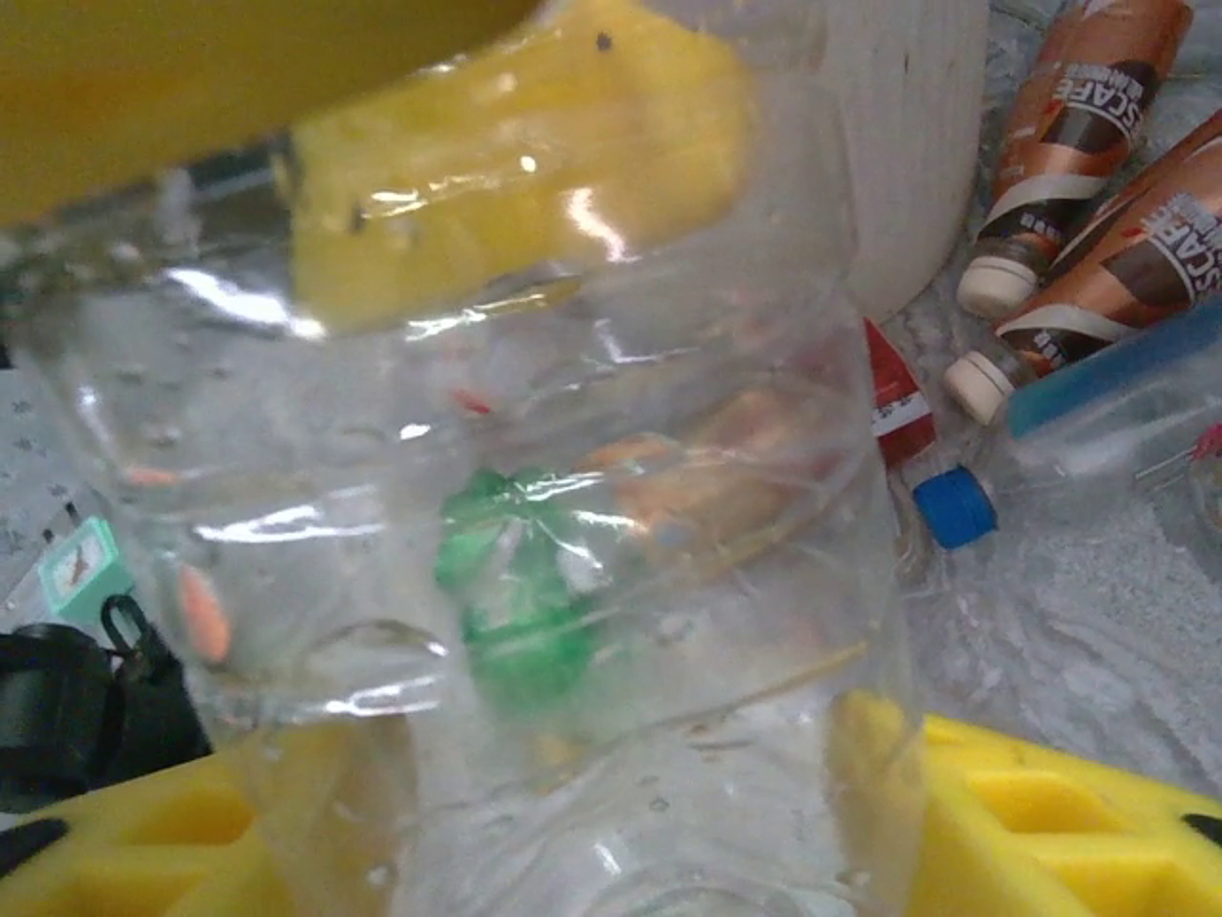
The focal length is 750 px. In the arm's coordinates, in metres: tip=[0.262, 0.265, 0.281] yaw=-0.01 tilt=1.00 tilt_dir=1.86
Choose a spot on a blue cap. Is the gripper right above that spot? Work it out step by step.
Blue cap: at (951, 501)
Spot straight below the gripper: (889, 819)
Offset right in the image ≈ 0.050 m
Offset up in the image ≈ 0.115 m
Image right, in the arm's axes = (cos(yaw), sin(yaw)) = (cos(-0.01), sin(-0.01)) = (1.000, -0.010)
Image up, in the arm's axes = (-sin(yaw), cos(yaw)) = (0.010, 1.000)
Move = offset right · image right + offset up · image up = 0.050 · (1.000, -0.010) + 0.115 · (0.010, 1.000) = (0.051, 0.115) m
Goal = tip + move = (0.262, 0.265) + (0.051, 0.115) = (0.313, 0.380) m
Distance to move = √(0.051² + 0.115²) = 0.126 m
Lined up (within 0.02 m)? 0.126 ≥ 0.02, so no
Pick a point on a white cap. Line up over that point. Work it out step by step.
White cap: at (995, 285)
Spot straight below the gripper: (889, 819)
Offset right in the image ≈ 0.091 m
Offset up in the image ≈ 0.218 m
Image right, in the arm's axes = (cos(yaw), sin(yaw)) = (cos(-0.01), sin(-0.01)) = (1.000, -0.010)
Image up, in the arm's axes = (-sin(yaw), cos(yaw)) = (0.010, 1.000)
Move = offset right · image right + offset up · image up = 0.091 · (1.000, -0.010) + 0.218 · (0.010, 1.000) = (0.093, 0.217) m
Goal = tip + move = (0.262, 0.265) + (0.093, 0.217) = (0.355, 0.482) m
Distance to move = √(0.093² + 0.217²) = 0.236 m
Lined up before the move (within 0.02 m)? 0.236 ≥ 0.02, so no
